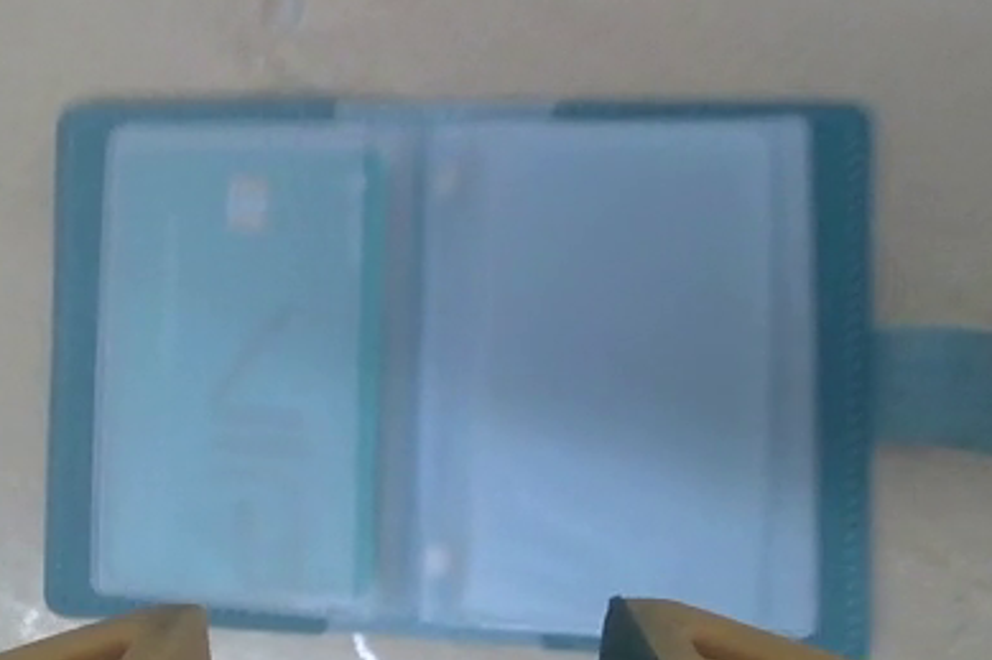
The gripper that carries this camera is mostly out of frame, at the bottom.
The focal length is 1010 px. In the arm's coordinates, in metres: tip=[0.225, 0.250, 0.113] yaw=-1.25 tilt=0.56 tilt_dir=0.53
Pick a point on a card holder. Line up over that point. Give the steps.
Card holder: at (450, 370)
Where the gripper would land: (483, 505)
Gap right in the image ≈ -0.005 m
Gap up in the image ≈ 0.025 m
Image right, in the arm's axes = (cos(yaw), sin(yaw)) = (cos(-1.25), sin(-1.25)) = (0.315, -0.949)
Image up, in the arm's axes = (-sin(yaw), cos(yaw)) = (0.949, 0.315)
Move = gap right × image right + gap up × image up = -0.005 × (0.315, -0.949) + 0.025 × (0.949, 0.315) = (0.022, 0.013) m
New position = tip + move = (0.225, 0.250) + (0.022, 0.013) = (0.247, 0.263) m
Length of the move = √(0.022² + 0.013²) = 0.026 m
Lined up before moving (within 0.02 m)? 0.026 ≥ 0.02, so no
